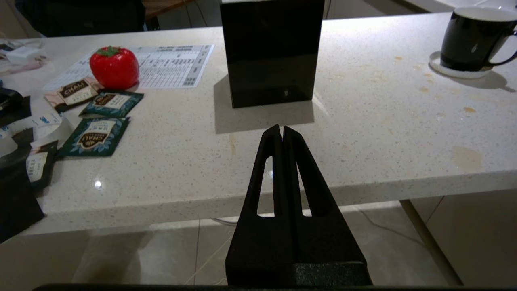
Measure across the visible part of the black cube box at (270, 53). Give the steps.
True span ~ 12.6 cm
Edges: (226, 53), (317, 53)
Span in pixels = 317 - 226 = 91 px
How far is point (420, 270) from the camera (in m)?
1.074
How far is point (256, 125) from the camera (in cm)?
37.0
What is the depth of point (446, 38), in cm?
46.0
